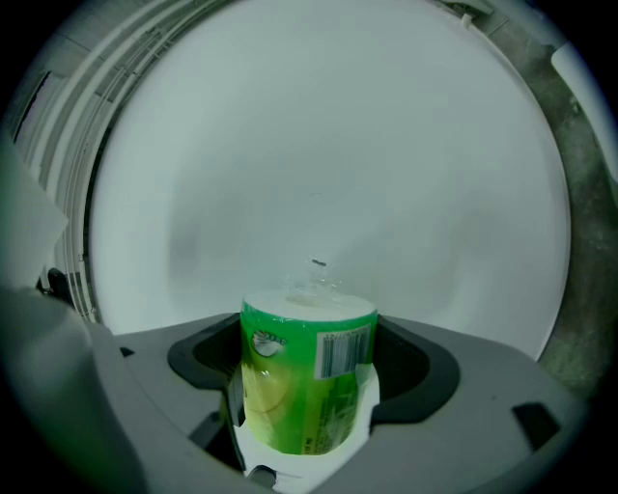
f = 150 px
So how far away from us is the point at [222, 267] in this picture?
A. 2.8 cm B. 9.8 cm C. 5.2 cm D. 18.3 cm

D

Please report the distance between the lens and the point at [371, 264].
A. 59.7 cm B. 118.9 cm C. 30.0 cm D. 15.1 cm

D

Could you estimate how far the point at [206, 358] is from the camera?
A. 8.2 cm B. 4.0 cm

B

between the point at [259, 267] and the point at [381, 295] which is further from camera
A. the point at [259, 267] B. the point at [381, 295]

A

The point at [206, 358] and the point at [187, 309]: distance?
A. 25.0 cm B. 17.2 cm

A

